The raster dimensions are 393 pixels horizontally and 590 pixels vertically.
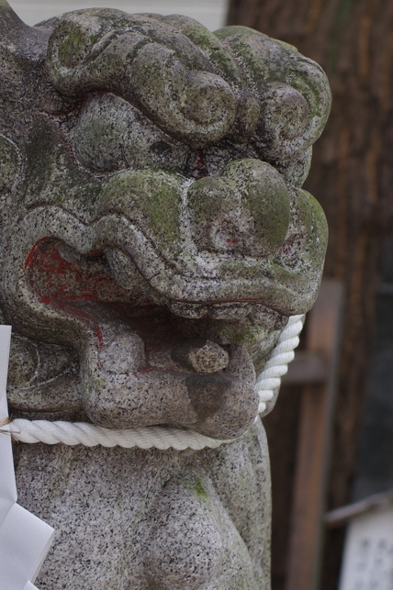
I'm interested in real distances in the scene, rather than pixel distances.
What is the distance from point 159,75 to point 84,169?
0.13 metres

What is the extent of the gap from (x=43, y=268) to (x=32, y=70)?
0.22 metres

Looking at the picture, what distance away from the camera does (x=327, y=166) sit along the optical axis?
3.49m

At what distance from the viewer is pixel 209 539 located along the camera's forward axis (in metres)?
1.53

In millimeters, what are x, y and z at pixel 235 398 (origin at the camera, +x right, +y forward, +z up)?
(41, 1480, -109)

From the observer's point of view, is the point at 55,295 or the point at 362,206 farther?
the point at 362,206

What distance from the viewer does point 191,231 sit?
4.54 ft

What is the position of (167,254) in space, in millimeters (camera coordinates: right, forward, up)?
(-28, 1372, 39)

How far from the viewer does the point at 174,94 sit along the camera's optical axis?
142 cm

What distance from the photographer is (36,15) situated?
4.92 meters

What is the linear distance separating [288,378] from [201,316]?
68.3 inches

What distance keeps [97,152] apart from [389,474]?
3304 mm

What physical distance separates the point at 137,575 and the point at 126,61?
21.5 inches

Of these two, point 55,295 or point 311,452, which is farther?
point 311,452

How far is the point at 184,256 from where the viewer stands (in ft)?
4.51

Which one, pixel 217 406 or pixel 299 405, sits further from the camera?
pixel 299 405

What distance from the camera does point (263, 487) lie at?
173 cm

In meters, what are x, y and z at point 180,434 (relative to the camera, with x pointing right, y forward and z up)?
(-0.02, 1.52, -0.15)

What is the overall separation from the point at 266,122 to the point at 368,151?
2065 millimetres

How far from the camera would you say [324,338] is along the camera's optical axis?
327 centimetres

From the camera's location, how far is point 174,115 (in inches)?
55.8
